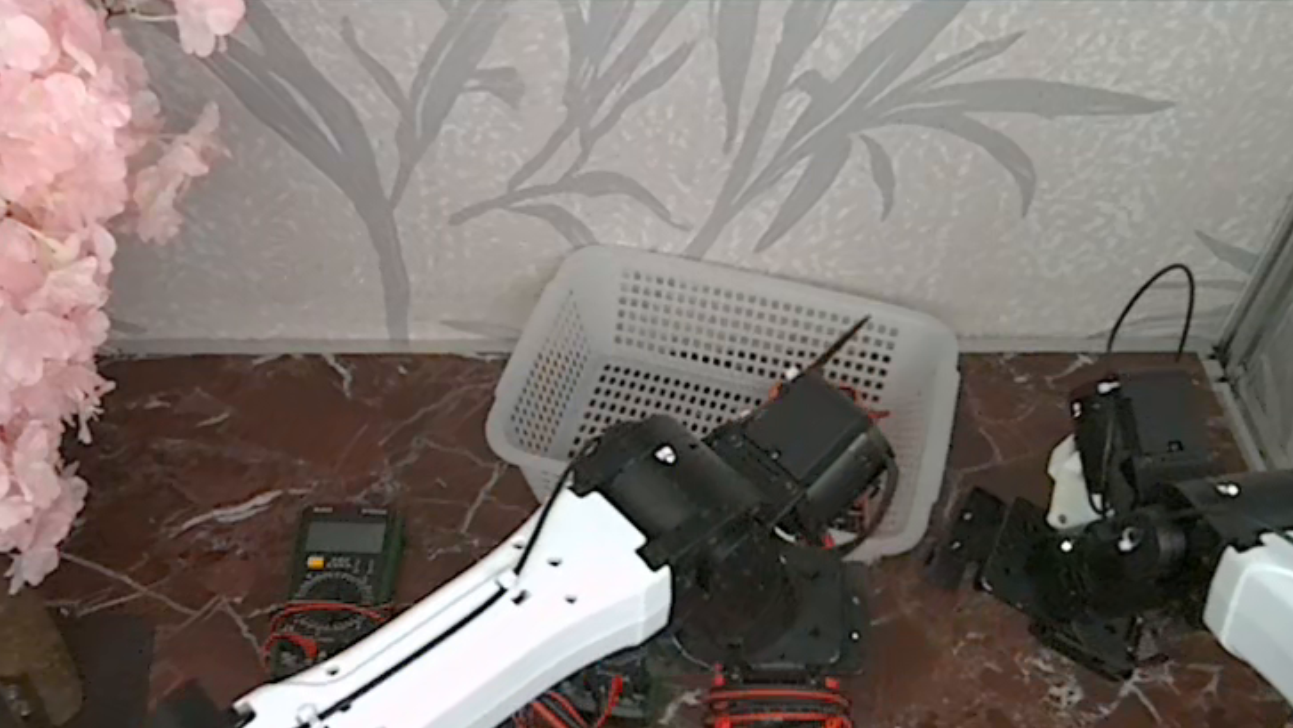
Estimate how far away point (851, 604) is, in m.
0.729
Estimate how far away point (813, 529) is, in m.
0.636
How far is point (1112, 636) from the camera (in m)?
0.792
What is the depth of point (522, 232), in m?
1.176
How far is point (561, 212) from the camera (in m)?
1.162
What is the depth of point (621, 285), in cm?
117.8
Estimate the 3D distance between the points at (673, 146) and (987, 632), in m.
0.477
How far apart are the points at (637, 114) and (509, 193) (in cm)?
13.4
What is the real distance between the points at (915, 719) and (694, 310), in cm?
40.5
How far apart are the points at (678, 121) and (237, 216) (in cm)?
39.7
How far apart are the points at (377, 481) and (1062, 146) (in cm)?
65.2
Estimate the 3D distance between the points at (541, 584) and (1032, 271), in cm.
85.2
